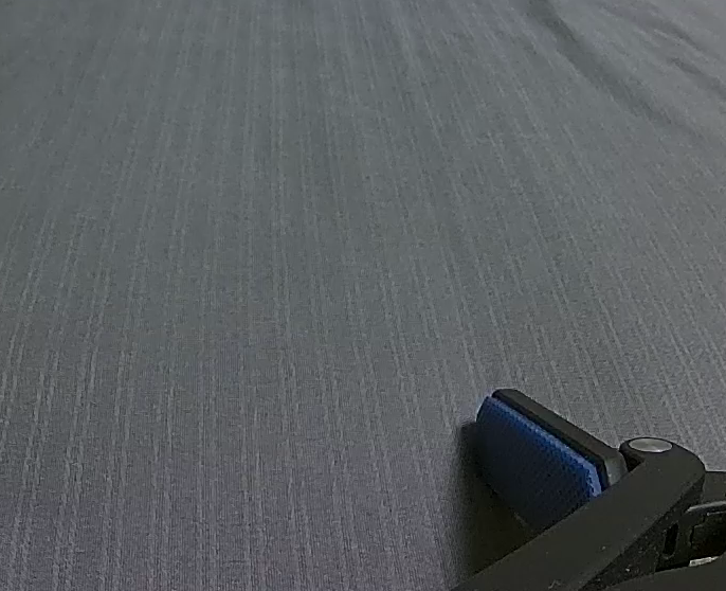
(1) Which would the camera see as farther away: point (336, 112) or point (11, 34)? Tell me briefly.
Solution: Point (11, 34), I'd say.
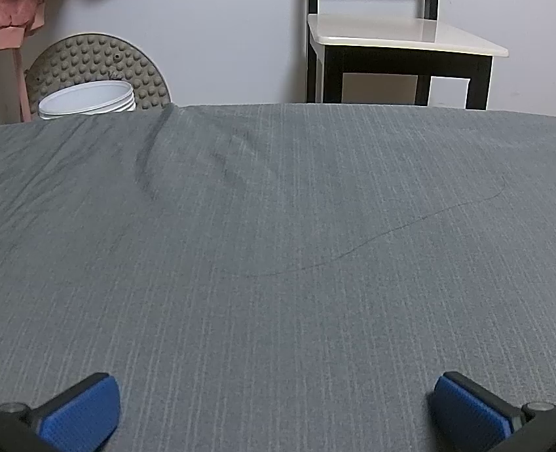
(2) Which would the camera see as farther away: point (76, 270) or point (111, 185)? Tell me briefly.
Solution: Point (111, 185), I'd say.
